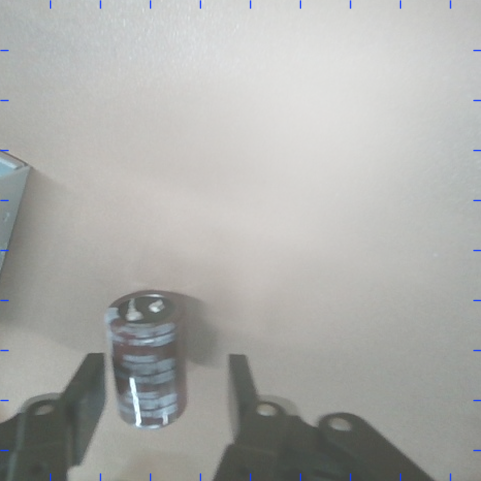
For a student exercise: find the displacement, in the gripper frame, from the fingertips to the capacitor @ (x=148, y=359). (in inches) left: 0.2 inches / up: 0.8 inches / back: 0.8 inches
